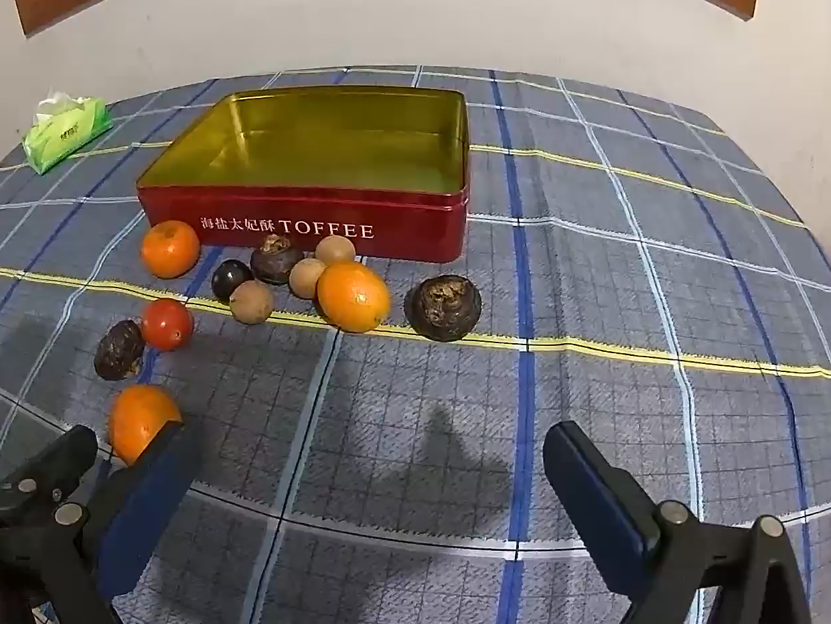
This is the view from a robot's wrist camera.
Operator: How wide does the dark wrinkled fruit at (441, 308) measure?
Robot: 4.1 cm
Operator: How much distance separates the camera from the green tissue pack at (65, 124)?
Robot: 41.9 cm
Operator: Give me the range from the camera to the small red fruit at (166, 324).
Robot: 21.1 cm
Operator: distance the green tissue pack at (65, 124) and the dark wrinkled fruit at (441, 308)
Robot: 56.6 cm
